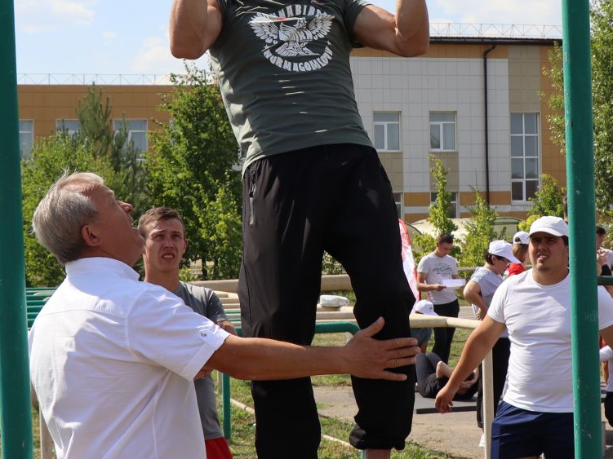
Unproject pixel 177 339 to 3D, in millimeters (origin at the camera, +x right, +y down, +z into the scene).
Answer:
(-314, 271, 3083)

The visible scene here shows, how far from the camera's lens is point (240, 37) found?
3.71m

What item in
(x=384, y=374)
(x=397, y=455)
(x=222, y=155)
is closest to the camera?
(x=384, y=374)

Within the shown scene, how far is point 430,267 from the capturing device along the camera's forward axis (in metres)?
14.4

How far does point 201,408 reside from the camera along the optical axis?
5260 millimetres

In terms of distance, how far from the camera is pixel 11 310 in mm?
3042

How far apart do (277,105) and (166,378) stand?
3.09ft

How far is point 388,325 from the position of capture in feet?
11.8

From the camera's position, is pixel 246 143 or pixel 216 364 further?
pixel 246 143

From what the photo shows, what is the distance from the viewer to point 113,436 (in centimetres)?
318

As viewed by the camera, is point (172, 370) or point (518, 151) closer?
point (172, 370)

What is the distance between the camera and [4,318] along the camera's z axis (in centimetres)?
304

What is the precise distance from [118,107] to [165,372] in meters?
47.2

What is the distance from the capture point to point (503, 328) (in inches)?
254

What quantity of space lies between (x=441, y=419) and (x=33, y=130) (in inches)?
1491

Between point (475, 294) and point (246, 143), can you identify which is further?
point (475, 294)

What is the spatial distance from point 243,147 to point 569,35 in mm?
1125

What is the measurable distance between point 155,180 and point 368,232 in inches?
1093

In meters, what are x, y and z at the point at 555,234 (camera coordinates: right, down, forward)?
(1.25, 0.03, 6.07)

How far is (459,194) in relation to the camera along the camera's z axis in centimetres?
4257

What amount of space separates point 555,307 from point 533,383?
1.29 ft

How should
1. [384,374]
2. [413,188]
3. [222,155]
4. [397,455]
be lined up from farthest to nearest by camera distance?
[413,188] > [222,155] > [397,455] > [384,374]

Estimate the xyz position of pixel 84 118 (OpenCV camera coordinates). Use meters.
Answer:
(-8.21, -4.15, 46.94)
